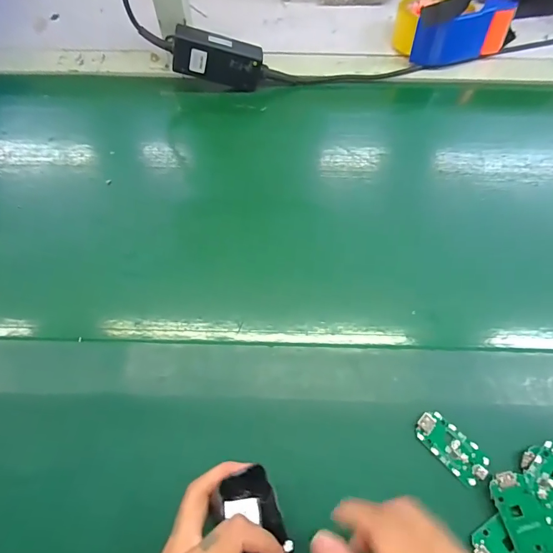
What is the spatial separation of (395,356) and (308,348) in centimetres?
8.2

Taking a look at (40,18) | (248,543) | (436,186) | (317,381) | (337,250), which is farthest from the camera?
(40,18)

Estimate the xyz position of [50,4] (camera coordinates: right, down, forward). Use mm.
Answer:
(-387, -466, 652)

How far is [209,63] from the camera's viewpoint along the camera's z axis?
503 mm

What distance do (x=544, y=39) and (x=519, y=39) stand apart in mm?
42

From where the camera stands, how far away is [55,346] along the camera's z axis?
378 millimetres

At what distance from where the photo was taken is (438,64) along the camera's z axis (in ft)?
1.841

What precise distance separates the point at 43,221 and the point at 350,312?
0.425m

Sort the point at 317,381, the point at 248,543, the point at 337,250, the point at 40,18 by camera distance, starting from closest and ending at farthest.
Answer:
the point at 248,543 → the point at 317,381 → the point at 337,250 → the point at 40,18

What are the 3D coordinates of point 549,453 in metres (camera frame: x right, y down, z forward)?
(0.225, 0.145, 0.312)

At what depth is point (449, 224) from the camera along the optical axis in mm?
501

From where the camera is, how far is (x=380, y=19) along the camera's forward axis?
62.3cm

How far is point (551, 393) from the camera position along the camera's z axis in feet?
1.139

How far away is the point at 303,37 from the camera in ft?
2.001

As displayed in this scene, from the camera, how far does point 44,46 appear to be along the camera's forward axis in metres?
0.601

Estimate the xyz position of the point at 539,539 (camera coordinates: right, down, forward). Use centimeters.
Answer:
(20.0, 20.0, 28.8)

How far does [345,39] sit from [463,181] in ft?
1.020

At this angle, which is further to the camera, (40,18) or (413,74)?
(40,18)

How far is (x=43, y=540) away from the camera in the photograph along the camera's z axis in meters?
0.338

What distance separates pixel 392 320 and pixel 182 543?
38.0 centimetres

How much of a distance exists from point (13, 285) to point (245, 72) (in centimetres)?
40.2

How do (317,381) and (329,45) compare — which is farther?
(329,45)

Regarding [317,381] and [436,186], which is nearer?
[317,381]
